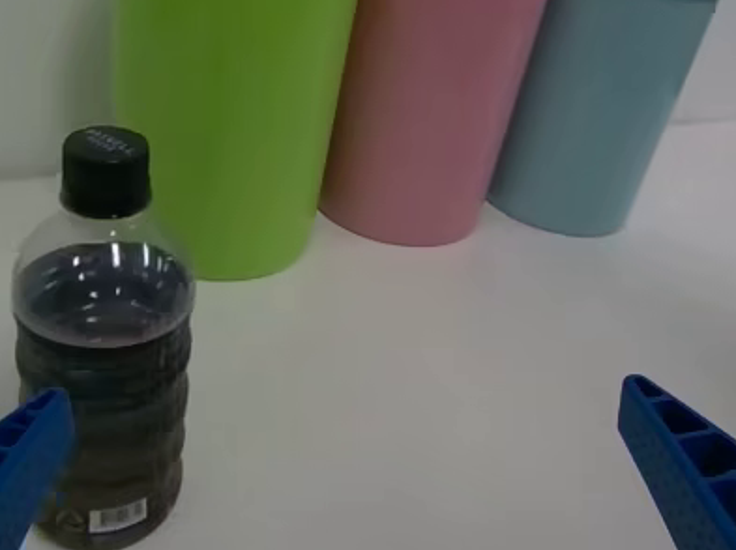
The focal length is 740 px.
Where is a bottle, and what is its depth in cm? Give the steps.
Pixel: (94, 298)
Endpoints: (17, 338), (190, 338)
Apparent size = 190 − 17 = 173 px
Actual size ≈ 6.4 cm
Depth = focal length × actual size / apparent size = 740 × 6.4 / 173 = 27.4 cm
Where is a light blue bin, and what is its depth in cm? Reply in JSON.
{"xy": [609, 57], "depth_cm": 58.9}
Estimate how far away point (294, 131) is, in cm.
47.6
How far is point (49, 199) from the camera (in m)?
0.57
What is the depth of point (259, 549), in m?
0.33
